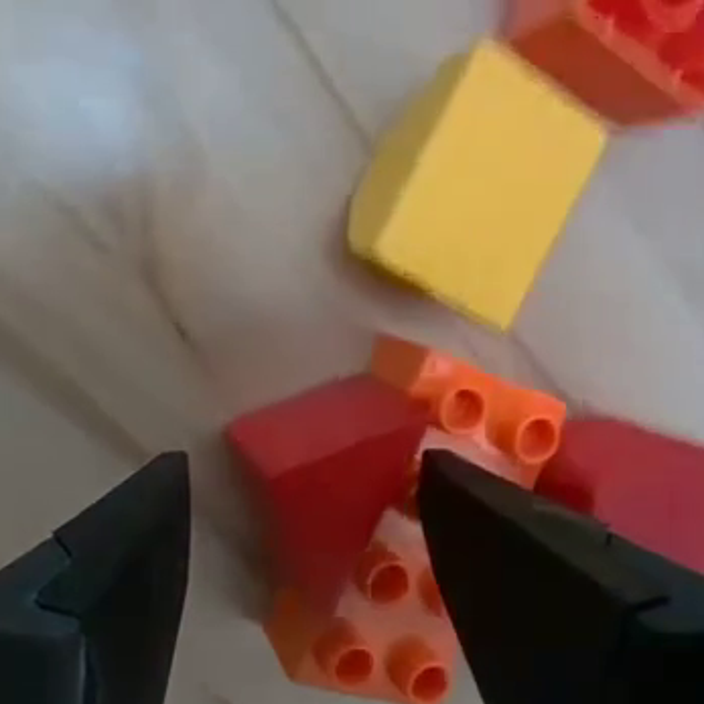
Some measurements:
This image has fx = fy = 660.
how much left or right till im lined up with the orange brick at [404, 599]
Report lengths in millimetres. 15 millimetres right
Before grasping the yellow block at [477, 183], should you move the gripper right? yes
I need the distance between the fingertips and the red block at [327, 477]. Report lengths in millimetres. approx. 6 millimetres
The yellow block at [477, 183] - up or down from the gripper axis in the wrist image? up
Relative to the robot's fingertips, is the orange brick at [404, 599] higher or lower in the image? lower
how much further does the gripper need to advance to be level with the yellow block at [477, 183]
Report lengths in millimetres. approx. 15 millimetres
